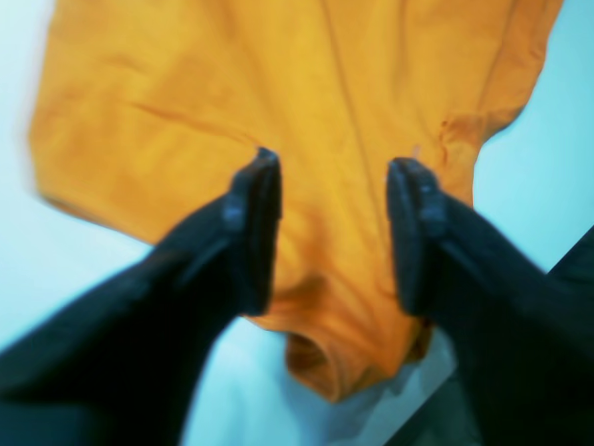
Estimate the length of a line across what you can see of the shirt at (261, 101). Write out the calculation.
Actual size: about 31.7 cm
Endpoints: (53, 14), (472, 190)
Size in the image = sqrt((472 - 53)^2 + (190 - 14)^2) = 454 px
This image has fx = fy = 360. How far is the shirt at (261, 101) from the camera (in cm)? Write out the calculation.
Distance from the camera = focal length * actual size / size in the image = 360 * 31.7 / 454 = 25.1 cm
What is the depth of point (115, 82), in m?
0.246
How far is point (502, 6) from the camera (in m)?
0.275
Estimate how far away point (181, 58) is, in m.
0.250
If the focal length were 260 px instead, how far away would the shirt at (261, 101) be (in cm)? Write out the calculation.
Distance from the camera = focal length * actual size / size in the image = 260 * 31.7 / 454 = 18.2 cm
